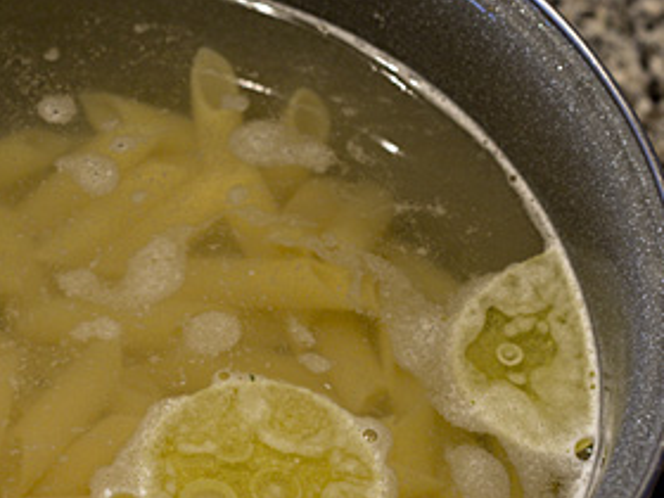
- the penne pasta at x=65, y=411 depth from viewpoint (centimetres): 35.1
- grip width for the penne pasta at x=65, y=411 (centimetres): 1.1
